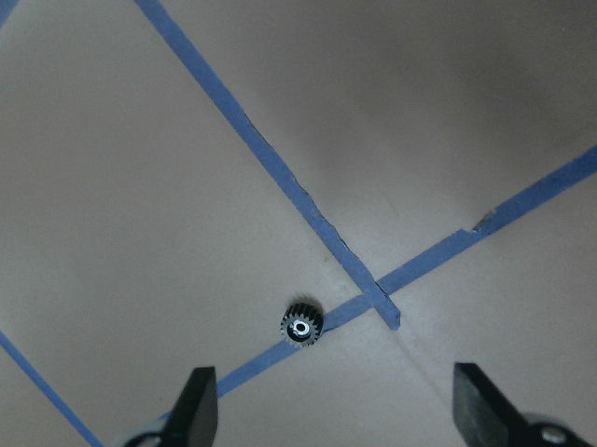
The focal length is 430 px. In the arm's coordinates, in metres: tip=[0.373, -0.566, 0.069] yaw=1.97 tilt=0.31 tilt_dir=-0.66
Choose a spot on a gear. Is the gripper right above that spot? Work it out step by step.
Gear: at (301, 325)
Going straight down, the gripper lands at: (361, 301)
Offset right in the image ≈ -0.031 m
Offset up in the image ≈ -0.015 m
Image right, in the arm's axes = (cos(yaw), sin(yaw)) = (cos(1.97), sin(1.97)) = (-0.389, 0.921)
Image up, in the arm's axes = (-sin(yaw), cos(yaw)) = (-0.921, -0.389)
Move = offset right * image right + offset up * image up = -0.031 * (-0.389, 0.921) + (-0.015) * (-0.921, -0.389) = (0.026, -0.023) m
New position = tip + move = (0.373, -0.566) + (0.026, -0.023) = (0.399, -0.589) m
Distance to move = sqrt(0.026^2 + (-0.023)^2) = 0.035 m
Lined up (within 0.02 m)? 0.035 >= 0.02, so no
